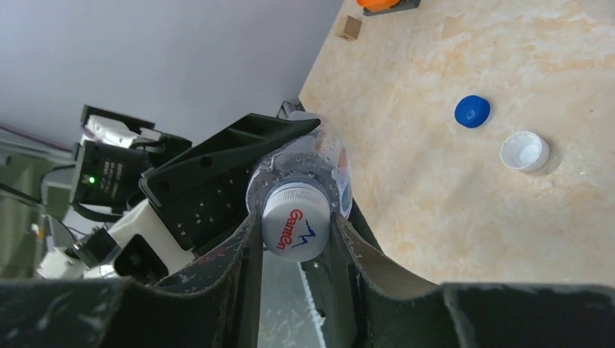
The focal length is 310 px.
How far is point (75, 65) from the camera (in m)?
0.611
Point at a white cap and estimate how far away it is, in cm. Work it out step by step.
Position in the image: (295, 226)
Edge pixels: (293, 260), (299, 182)
Apparent size = √((299 - 293)² + (260 - 182)²) = 78 px
Real size ≈ 3.4 cm
Depth = focal length × real size / apparent size = 310 × 3.4 / 78 = 13.5 cm
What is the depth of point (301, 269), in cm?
52.2
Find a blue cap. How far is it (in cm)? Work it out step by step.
Position in the image: (473, 109)
Edge pixels: (464, 126), (479, 97)
Apparent size = √((479 - 464)² + (126 - 97)²) = 33 px
Real size ≈ 2.9 cm
Depth = focal length × real size / apparent size = 310 × 2.9 / 33 = 27.2 cm
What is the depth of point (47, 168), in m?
0.715
